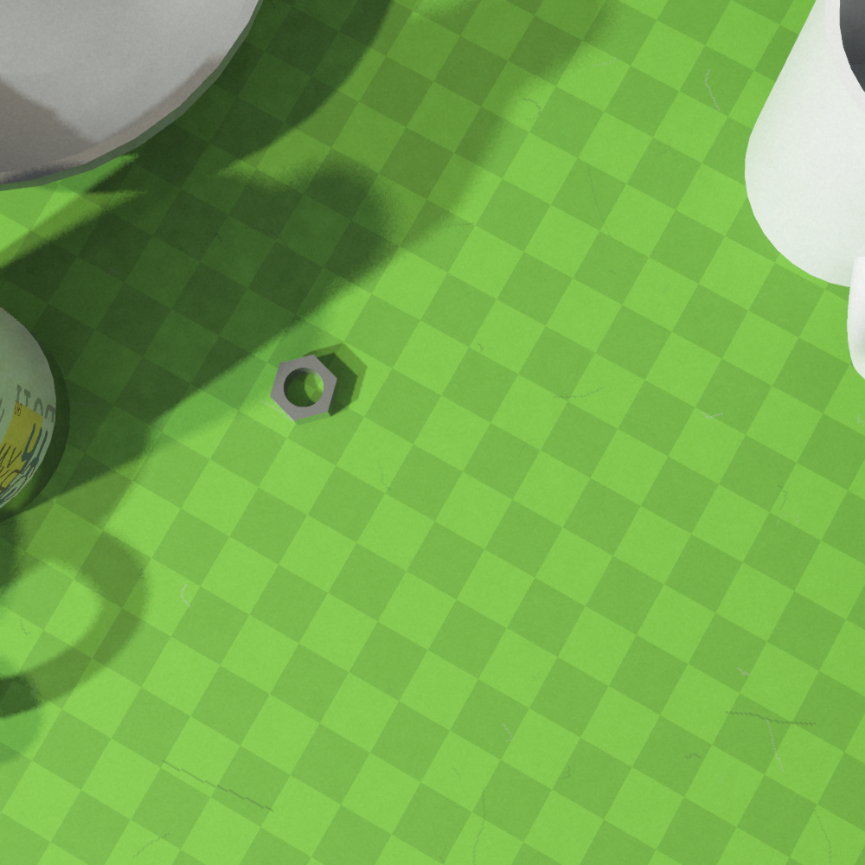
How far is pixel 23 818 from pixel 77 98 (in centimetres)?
19.5

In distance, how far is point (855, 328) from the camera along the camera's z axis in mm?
397

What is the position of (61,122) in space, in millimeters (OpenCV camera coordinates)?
(-102, -85, 434)

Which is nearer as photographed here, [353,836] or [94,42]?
[353,836]

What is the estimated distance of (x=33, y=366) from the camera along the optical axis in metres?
0.398

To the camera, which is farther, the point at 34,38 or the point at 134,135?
the point at 34,38

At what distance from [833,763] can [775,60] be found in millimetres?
192

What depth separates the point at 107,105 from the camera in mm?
434

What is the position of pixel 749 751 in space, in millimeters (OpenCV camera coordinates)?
(82, 83, 412)

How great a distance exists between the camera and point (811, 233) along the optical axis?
40.4 cm

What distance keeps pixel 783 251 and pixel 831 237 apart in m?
0.032

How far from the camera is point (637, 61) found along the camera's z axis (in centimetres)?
44.2

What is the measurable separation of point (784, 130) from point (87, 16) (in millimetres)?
197

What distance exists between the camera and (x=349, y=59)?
0.444 m

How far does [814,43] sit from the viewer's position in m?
0.345

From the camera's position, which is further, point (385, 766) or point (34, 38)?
point (34, 38)

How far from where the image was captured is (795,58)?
368 mm

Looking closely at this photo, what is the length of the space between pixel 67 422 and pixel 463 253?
11.7 cm

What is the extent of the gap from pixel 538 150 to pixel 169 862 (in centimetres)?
21.5

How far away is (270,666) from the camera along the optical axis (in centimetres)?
41.9

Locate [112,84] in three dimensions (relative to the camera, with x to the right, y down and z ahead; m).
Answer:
(-0.089, -0.097, 0.440)

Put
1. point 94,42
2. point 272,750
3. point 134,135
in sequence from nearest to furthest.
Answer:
point 134,135, point 272,750, point 94,42

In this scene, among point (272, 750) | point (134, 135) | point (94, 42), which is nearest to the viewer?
point (134, 135)
